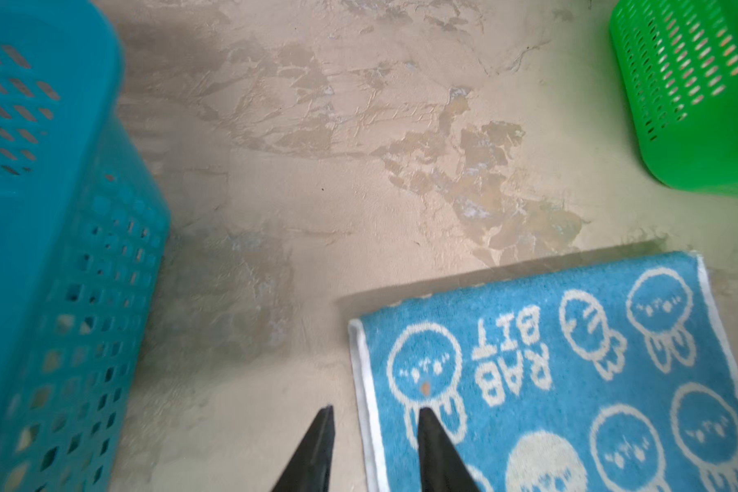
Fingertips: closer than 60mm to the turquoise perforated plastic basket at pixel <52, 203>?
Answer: no
